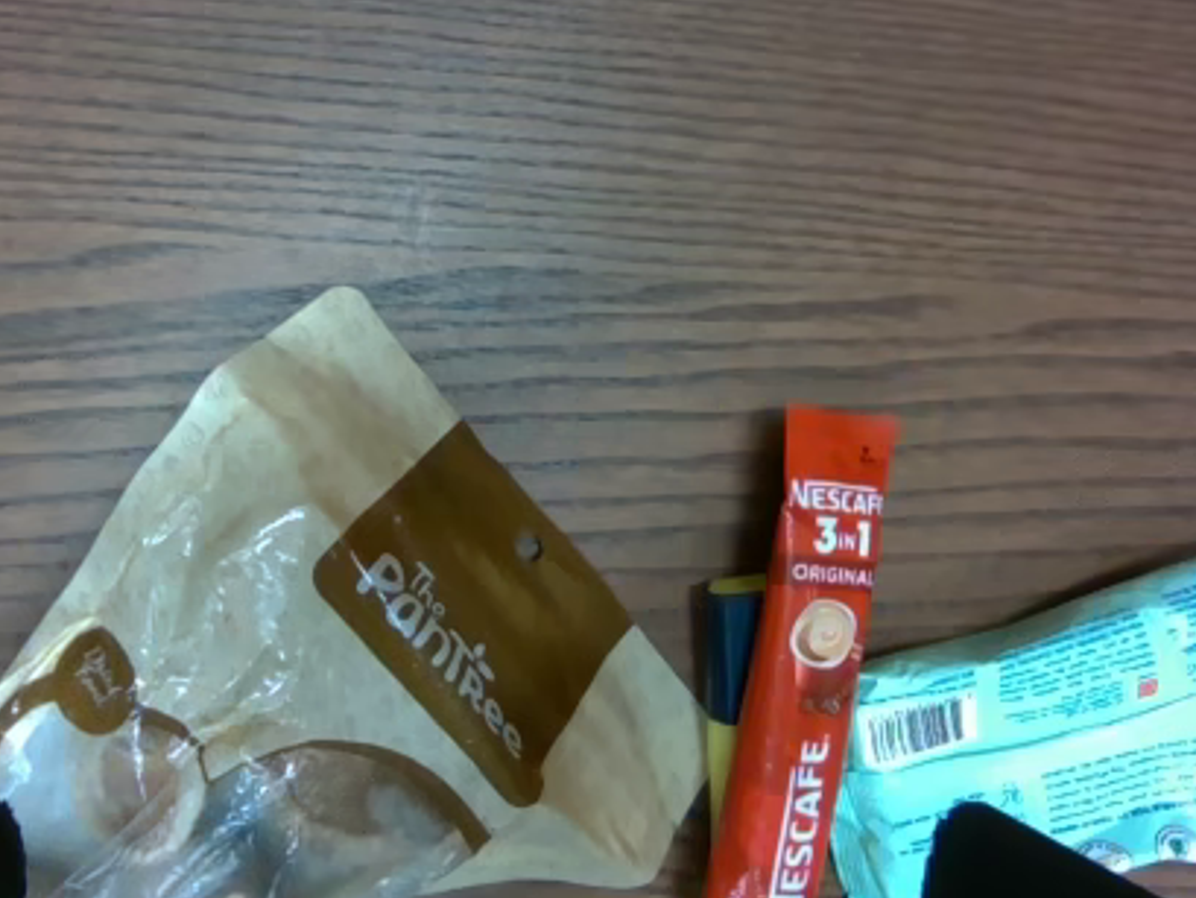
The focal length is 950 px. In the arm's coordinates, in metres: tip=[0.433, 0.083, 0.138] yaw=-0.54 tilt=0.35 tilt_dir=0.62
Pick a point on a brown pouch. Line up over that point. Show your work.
Brown pouch: at (431, 598)
Where the gripper would land: (405, 608)
Gap right in the picture ≈ 0.005 m
Gap up in the picture ≈ 0.001 m
Picture right, in the arm's axes = (cos(yaw), sin(yaw)) = (cos(-0.54), sin(-0.54)) = (0.858, -0.514)
Picture up, in the arm's axes = (-sin(yaw), cos(yaw)) = (0.514, 0.858)
Move = gap right * picture right + gap up * picture up = 0.005 * (0.858, -0.514) + 0.001 * (0.514, 0.858) = (0.005, -0.002) m
New position = tip + move = (0.433, 0.083) + (0.005, -0.002) = (0.438, 0.081) m
Length of the move = sqrt(0.005^2 + (-0.002)^2) = 0.005 m
Lined up already (within 0.02 m)? 0.005 < 0.02, so yes
